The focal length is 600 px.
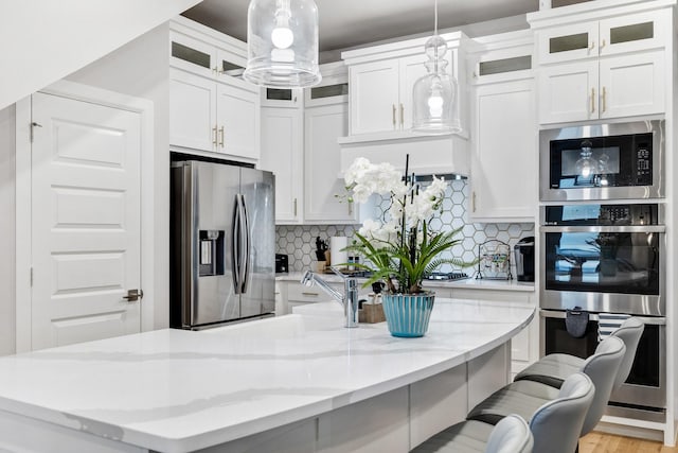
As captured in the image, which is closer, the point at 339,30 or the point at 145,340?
the point at 145,340

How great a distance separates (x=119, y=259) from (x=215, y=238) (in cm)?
71

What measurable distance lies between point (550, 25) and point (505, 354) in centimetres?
232

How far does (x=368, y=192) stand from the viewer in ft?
6.78

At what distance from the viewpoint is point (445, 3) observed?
440cm

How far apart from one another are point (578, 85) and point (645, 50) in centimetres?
41

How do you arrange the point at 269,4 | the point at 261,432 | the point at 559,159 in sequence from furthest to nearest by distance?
1. the point at 559,159
2. the point at 269,4
3. the point at 261,432

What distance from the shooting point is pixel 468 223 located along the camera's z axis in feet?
15.3

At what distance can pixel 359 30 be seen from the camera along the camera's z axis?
16.4ft

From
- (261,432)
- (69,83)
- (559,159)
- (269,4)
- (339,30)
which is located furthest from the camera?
(339,30)

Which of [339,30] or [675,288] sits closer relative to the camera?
[675,288]

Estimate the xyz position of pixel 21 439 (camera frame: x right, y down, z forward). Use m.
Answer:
(-0.70, 0.47, 1.33)

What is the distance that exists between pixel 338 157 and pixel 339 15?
3.65 feet

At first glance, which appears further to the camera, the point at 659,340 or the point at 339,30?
the point at 339,30

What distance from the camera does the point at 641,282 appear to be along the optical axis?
358 cm

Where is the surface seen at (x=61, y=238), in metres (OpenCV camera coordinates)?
(-1.42, 0.06, 3.07)

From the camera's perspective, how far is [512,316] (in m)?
2.55

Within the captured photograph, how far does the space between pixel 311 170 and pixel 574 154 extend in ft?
7.10

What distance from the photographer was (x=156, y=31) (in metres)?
3.60

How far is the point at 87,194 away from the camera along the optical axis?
126 inches

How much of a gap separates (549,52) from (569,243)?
1.23 meters

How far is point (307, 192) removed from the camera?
5.12 meters

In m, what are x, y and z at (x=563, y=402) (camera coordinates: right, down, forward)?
(0.44, 0.34, 1.17)
